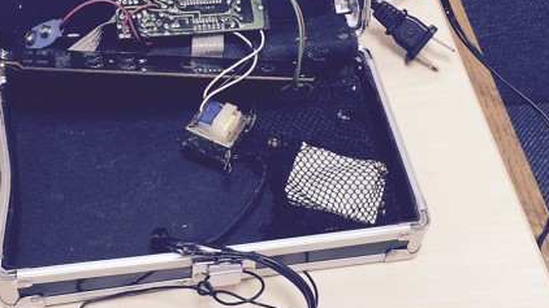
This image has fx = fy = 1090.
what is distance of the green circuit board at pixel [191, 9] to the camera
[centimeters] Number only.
54.9
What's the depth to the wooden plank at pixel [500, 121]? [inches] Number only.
23.9
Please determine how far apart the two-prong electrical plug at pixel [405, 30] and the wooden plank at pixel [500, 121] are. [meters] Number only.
0.073
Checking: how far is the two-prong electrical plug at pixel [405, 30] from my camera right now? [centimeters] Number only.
60.4
